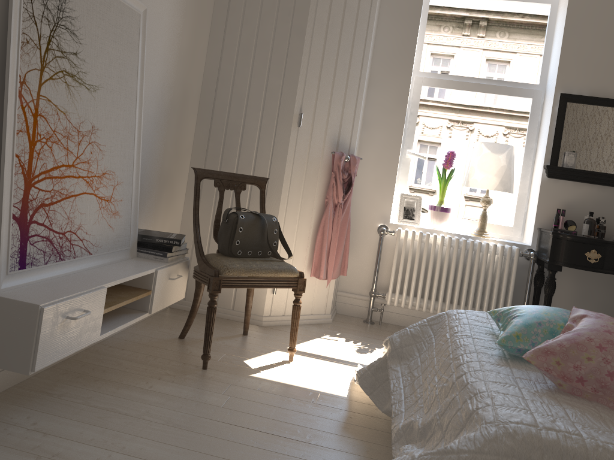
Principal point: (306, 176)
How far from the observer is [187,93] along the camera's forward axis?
123 inches

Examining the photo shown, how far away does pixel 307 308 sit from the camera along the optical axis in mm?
3379

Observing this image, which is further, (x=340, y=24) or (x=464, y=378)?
(x=340, y=24)

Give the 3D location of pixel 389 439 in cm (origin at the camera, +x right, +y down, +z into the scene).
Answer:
(31, 99, 199)

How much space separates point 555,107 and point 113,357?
10.1ft

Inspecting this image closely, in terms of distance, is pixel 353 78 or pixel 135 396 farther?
pixel 353 78

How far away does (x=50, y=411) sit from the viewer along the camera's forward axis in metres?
1.82

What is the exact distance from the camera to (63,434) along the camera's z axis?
169 cm

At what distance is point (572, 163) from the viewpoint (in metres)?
3.47

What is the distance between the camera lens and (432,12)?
3.98m

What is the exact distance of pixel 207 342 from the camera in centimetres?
239

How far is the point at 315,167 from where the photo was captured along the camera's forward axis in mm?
3321

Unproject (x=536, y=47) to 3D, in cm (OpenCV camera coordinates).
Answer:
(167, -94, 385)

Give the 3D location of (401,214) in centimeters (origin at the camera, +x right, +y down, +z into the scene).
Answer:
(67, 26, 374)

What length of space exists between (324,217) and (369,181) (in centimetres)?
59

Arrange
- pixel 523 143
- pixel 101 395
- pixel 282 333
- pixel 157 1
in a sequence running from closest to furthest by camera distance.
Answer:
pixel 101 395, pixel 157 1, pixel 282 333, pixel 523 143

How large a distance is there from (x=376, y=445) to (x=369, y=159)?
2143mm

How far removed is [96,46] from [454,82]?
2.64m

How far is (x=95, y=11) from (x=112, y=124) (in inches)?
17.9

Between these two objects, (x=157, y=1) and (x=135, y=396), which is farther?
(x=157, y=1)

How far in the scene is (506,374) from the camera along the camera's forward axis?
1.37 m

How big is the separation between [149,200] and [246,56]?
1075 mm

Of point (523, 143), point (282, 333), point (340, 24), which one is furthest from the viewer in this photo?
point (523, 143)
